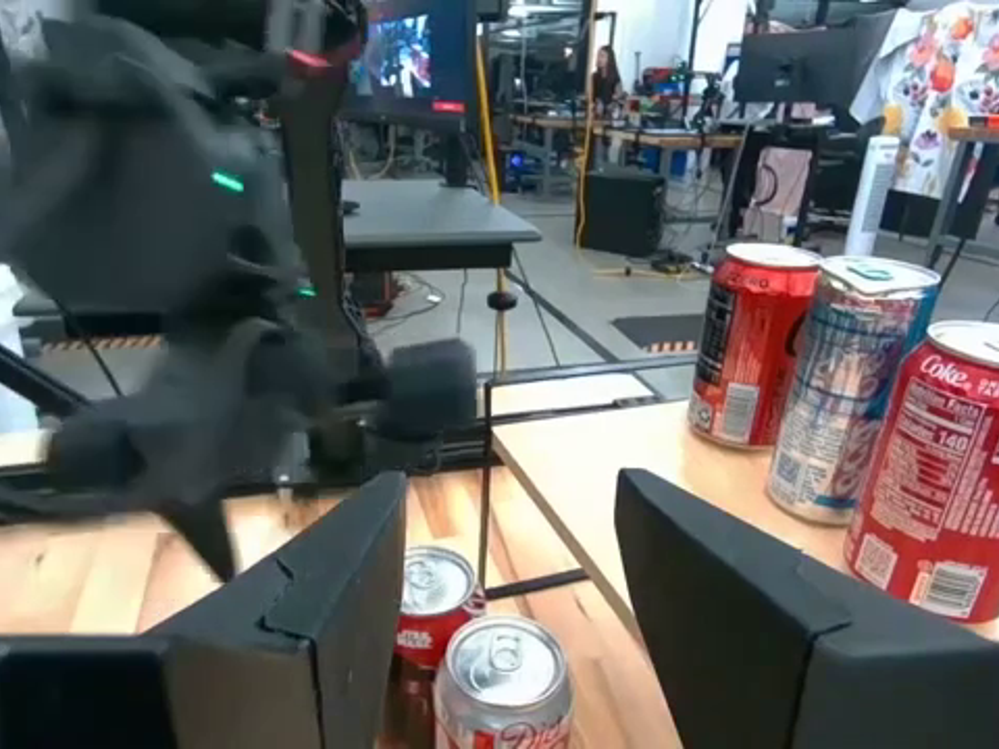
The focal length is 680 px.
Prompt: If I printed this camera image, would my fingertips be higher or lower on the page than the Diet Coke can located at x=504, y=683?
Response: The fingertips are higher in the camera image.

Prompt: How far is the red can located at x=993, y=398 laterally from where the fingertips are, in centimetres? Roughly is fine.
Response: It's 19cm to the right.

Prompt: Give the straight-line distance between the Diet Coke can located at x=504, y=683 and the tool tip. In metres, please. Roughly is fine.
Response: approx 0.22m

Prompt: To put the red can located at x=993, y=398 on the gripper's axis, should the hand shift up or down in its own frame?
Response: The gripper should go down.

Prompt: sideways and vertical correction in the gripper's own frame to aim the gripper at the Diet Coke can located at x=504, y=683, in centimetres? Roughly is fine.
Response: Go 1cm to the right and 18cm down.

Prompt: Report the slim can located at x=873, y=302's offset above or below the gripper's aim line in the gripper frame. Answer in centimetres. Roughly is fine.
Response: Move the gripper 2cm down.

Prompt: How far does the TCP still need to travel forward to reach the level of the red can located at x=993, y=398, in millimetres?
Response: About 136mm along the axis.

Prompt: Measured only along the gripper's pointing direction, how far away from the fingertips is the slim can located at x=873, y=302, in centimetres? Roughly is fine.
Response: 21cm from the fingertips.

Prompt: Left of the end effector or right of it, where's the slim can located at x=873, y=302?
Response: Pretty sure it's right.

